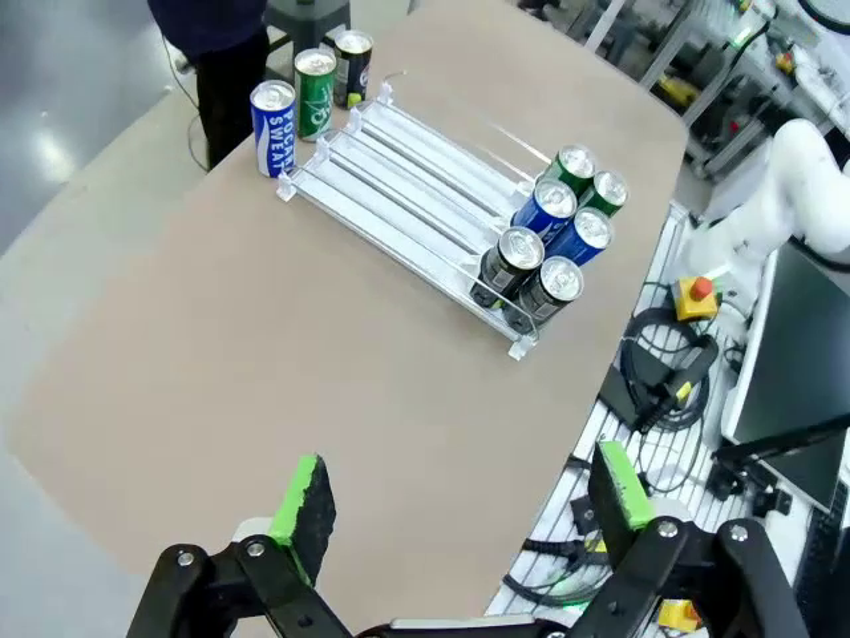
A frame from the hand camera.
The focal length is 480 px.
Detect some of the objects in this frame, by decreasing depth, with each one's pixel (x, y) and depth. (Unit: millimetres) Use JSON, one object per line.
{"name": "black monitor", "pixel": [800, 379], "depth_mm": 804}
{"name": "white can rack", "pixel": [419, 196], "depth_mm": 637}
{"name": "black soda can", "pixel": [352, 47], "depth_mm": 572}
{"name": "green soda can", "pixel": [574, 165], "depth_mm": 538}
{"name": "green soda can", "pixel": [607, 193], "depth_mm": 536}
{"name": "green soda can", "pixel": [315, 67], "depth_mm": 523}
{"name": "blue soda can", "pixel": [551, 204], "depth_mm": 511}
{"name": "blue soda can", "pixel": [590, 231], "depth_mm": 510}
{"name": "black soda can", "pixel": [518, 251], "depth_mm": 500}
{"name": "black soda can", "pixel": [559, 282], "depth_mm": 499}
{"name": "blue soda can", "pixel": [271, 103], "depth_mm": 494}

